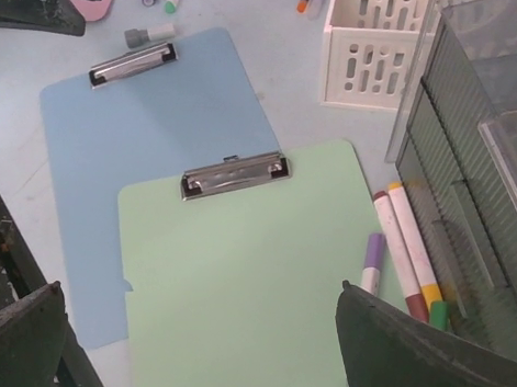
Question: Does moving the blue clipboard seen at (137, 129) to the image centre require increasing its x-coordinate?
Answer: Yes.

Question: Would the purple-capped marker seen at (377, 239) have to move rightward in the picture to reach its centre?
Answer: No.

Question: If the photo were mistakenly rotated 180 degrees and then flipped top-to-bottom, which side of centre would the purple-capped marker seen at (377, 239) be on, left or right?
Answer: Left.

